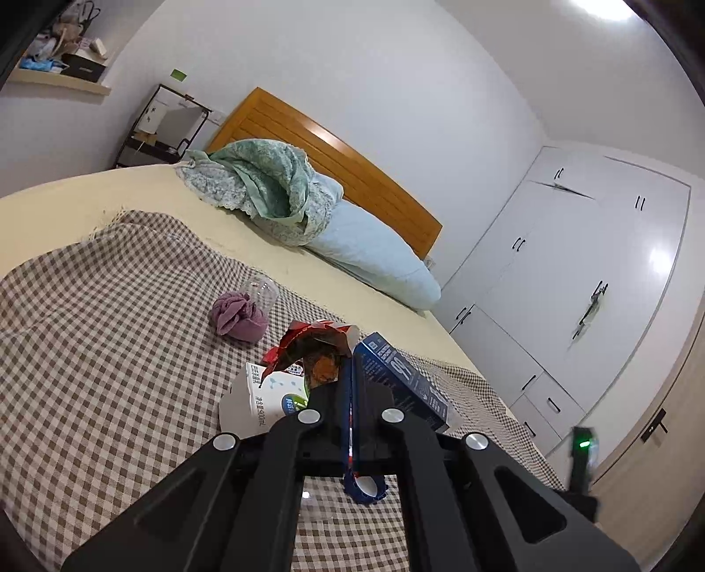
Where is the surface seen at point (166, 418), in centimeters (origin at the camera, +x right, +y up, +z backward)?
(-16.4, -11.0, -18.5)

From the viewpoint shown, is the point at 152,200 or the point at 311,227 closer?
the point at 152,200

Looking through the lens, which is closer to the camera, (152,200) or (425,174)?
(152,200)

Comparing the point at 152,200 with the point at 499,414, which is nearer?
the point at 152,200

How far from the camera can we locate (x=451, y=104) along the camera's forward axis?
1.650 m

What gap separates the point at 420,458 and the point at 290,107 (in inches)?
73.68

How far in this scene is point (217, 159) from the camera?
834 millimetres

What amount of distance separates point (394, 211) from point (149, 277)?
1800mm

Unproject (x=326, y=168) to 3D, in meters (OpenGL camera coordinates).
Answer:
(-0.146, 0.834, -1.629)

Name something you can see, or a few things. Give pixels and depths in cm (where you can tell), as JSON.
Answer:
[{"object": "red-and-white snack wrapper", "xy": [315, 346], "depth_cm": 13.5}, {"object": "small clear cup", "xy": [261, 290]}]

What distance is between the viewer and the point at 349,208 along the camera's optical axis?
1319 mm

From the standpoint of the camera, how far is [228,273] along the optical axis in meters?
0.488

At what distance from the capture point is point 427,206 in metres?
2.019

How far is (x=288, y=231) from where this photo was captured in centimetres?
92.0

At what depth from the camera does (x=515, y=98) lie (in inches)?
66.87

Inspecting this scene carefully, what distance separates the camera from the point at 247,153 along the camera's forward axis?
0.810 m

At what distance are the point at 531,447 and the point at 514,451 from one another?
0.197 m

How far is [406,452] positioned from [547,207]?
2479mm
